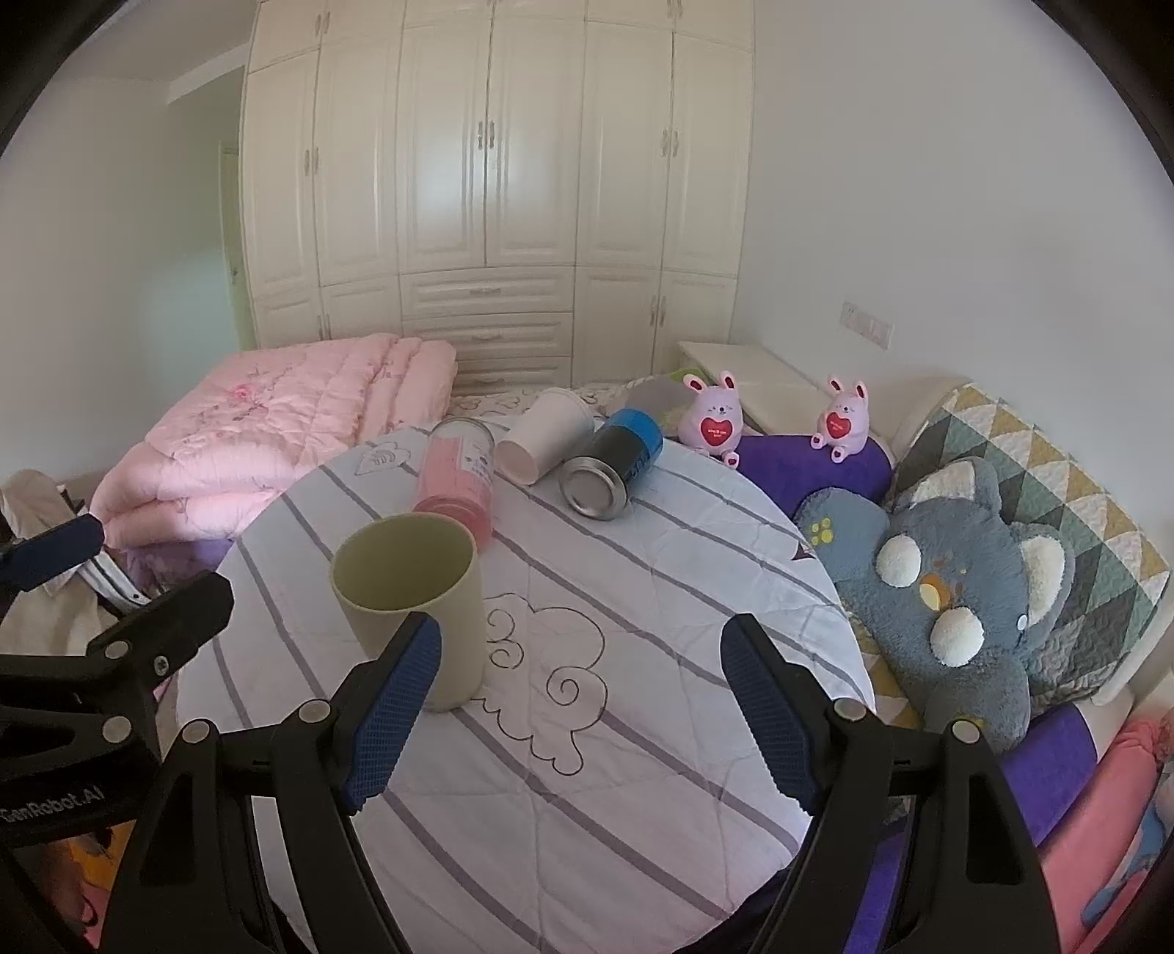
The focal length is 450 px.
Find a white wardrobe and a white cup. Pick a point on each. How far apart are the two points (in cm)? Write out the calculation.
White wardrobe: pixel (515, 180), depth ≈ 154.9 cm
White cup: pixel (560, 419), depth ≈ 44.5 cm
Difference in the image plane ≈ 130.1 cm
Depth difference = 154.9 − 44.5 = 110.4 cm
Distance = √(difference in the image plane² + depth difference²) = √(130.1² + 110.4²) = 170.6 cm
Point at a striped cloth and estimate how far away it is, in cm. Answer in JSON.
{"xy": [601, 803], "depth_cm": 20.2}
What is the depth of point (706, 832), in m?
0.185
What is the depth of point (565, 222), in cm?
168.8
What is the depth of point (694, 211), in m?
1.702
